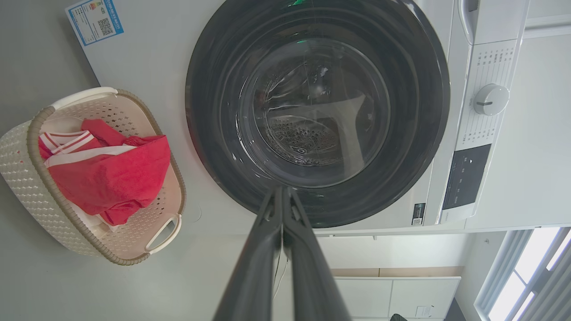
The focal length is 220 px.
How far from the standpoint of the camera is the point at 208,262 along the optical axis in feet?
2.77

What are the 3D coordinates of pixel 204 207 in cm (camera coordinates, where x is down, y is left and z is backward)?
(8.9, 20.3, -54.2)

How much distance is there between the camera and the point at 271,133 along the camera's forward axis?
477 mm

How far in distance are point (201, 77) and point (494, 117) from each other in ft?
1.73

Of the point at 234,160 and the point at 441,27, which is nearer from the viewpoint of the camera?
the point at 441,27

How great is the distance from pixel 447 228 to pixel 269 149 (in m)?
0.46

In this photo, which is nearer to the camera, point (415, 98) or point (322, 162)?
point (415, 98)

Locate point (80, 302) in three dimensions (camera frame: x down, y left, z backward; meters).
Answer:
(0.242, 0.384, -0.383)

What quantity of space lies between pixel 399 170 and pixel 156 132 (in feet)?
1.58

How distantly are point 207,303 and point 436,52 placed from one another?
3.220 feet

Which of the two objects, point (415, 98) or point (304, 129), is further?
point (304, 129)

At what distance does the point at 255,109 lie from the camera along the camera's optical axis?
1.488 ft

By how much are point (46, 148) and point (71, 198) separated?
0.333ft

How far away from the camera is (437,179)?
44.2cm

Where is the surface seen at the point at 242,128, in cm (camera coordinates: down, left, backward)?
(-9.2, 9.3, -45.7)

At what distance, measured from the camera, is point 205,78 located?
36.6 cm

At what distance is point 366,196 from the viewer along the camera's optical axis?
0.45 metres

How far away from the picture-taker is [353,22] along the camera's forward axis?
1.100 feet

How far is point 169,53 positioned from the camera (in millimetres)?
382

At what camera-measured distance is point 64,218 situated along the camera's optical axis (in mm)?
265

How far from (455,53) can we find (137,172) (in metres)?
0.56
